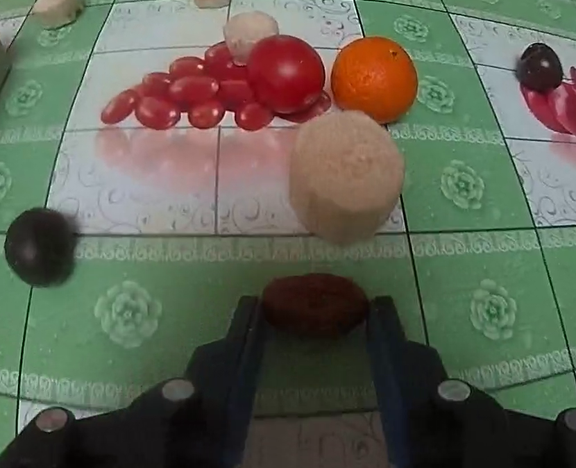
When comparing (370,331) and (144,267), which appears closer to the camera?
(370,331)

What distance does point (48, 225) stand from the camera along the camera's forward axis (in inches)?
4.83

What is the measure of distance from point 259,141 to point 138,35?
0.300ft

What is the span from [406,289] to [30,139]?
0.162 meters

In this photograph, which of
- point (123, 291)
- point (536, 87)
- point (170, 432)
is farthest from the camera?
point (536, 87)

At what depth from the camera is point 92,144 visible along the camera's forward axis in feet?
0.512

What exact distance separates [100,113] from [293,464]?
151mm

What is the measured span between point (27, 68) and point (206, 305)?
0.154 meters

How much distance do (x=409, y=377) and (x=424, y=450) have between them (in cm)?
1.9

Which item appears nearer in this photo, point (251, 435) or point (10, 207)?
point (251, 435)

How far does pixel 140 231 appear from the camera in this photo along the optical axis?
0.142 m

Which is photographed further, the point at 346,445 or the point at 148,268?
the point at 148,268

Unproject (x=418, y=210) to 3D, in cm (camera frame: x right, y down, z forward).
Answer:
(4.8, -0.8, 15.3)

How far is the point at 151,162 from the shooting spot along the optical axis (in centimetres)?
15.4

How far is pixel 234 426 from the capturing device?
73 millimetres

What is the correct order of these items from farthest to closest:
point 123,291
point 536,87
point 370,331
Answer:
point 536,87 > point 123,291 > point 370,331

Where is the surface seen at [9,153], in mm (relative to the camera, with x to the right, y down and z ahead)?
(-120, -31, 152)

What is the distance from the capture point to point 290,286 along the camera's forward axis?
12.1 cm

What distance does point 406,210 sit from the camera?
0.500ft

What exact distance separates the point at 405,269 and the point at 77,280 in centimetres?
11.2

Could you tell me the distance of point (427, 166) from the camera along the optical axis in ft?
0.530

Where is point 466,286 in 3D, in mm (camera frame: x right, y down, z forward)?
(63, 19, 141)

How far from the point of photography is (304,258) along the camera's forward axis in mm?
142
